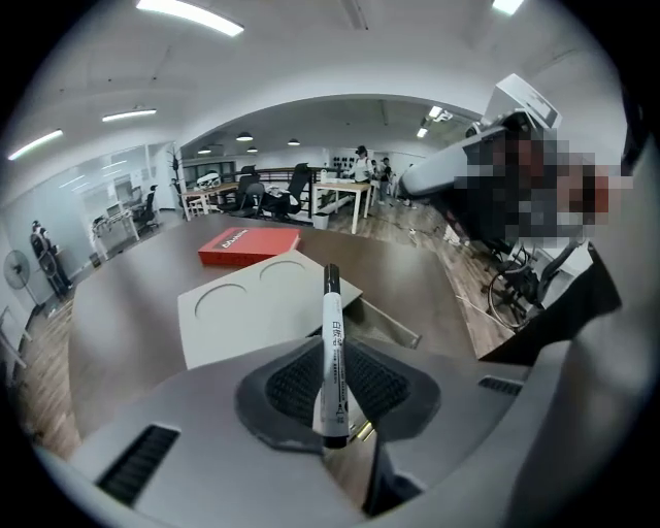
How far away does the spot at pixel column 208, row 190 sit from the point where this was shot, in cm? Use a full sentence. Looking through the camera, the spot at pixel column 208, row 190 is about 218.4 cm away.
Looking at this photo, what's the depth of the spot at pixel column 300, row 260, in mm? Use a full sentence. Relative to the camera, the spot at pixel column 300, row 260 sits at a depth of 291 mm.
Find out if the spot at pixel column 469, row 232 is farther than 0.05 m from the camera Yep
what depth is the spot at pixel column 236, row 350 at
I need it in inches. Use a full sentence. The distance from the camera to the spot at pixel column 236, row 350 is 5.5 in.
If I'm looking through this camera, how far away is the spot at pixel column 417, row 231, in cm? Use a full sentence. From where the picture was taken, the spot at pixel column 417, row 231 is about 299.0 cm away.
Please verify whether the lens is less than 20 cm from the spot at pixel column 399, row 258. Nope
